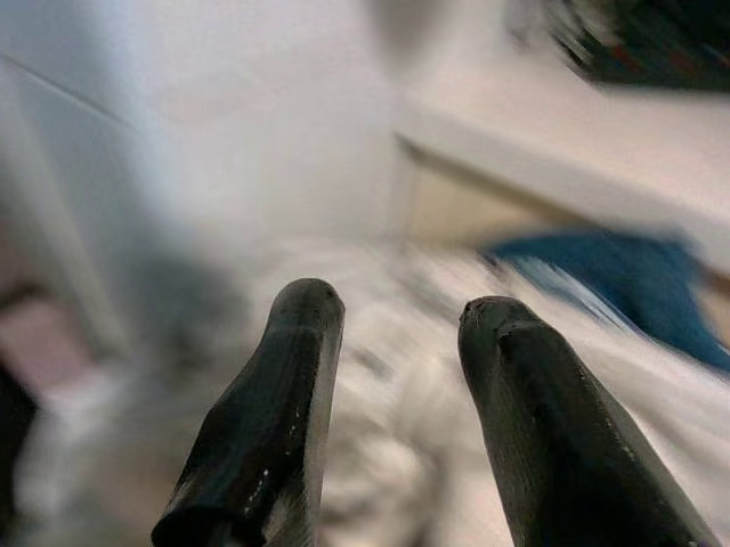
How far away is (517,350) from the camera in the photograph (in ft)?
0.243

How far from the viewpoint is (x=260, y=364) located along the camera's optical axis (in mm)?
67

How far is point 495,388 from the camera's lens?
3.05 inches

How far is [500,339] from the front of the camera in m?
0.079

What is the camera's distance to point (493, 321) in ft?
0.290

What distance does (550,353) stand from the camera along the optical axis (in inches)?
2.86

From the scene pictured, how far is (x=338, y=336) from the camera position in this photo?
85 millimetres

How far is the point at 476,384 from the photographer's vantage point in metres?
0.088

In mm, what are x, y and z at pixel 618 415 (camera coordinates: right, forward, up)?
(35, 63, -20)

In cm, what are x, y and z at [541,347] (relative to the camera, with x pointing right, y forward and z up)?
(2.8, 7.4, -1.3)

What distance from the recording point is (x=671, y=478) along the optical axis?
5.8 cm

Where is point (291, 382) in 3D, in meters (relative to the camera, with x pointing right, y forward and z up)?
(-0.010, 0.065, -0.016)

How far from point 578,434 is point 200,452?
0.161ft

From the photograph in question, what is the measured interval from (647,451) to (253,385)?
2.09 inches
